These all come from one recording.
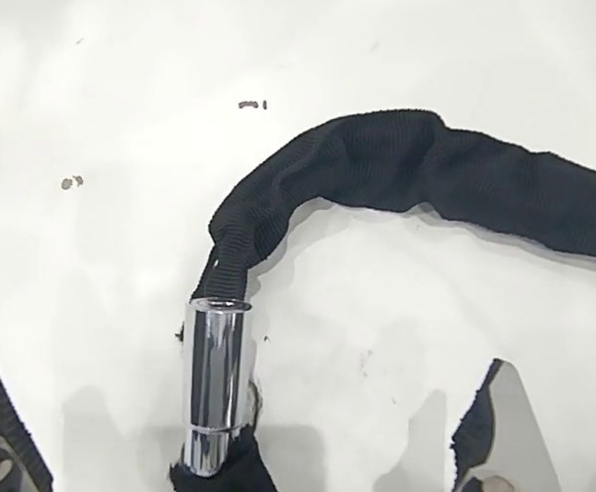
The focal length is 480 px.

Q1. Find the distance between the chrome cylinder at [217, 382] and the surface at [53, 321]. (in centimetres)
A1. 8.4 cm.

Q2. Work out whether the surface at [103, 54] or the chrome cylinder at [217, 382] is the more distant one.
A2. The surface at [103, 54].

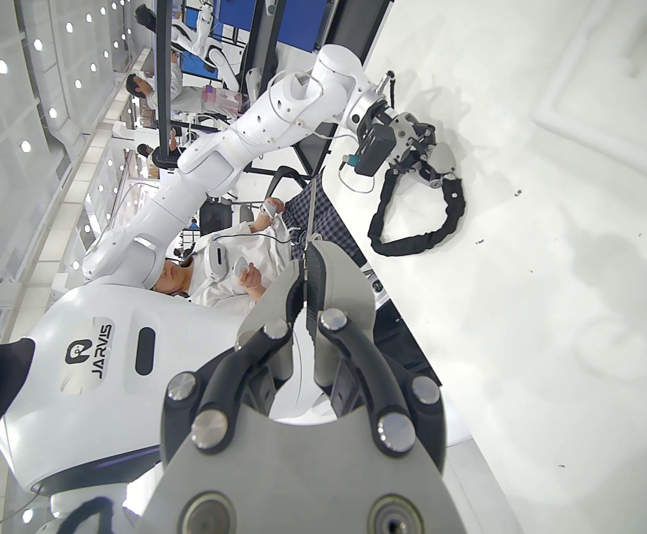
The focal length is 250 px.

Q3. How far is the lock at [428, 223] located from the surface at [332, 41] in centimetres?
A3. 113.0 cm.

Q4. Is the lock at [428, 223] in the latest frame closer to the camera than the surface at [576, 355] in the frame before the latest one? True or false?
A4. False.

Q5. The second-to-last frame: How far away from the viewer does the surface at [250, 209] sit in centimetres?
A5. 16.2 cm.

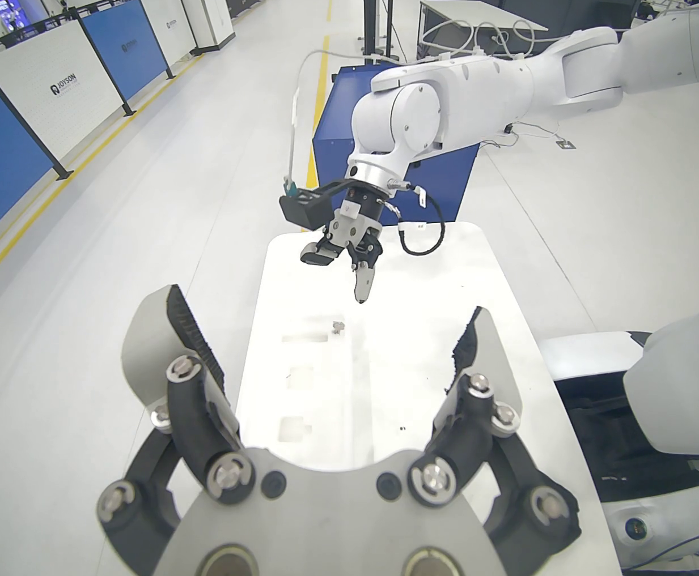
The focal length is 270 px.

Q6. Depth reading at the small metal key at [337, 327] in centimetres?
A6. 55.2 cm.

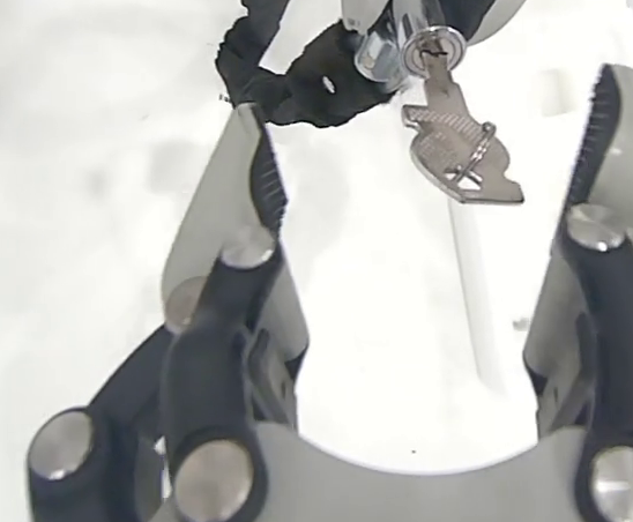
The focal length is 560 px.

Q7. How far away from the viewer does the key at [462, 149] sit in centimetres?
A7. 13.1 cm.

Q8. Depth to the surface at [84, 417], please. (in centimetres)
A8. 8.7 cm.

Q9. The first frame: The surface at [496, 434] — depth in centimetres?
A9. 9.6 cm.

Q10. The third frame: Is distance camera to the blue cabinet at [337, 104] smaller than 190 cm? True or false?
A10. True.

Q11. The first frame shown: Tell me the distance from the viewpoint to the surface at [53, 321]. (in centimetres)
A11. 16.7 cm.

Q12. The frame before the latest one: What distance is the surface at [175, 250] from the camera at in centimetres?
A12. 164.4 cm.

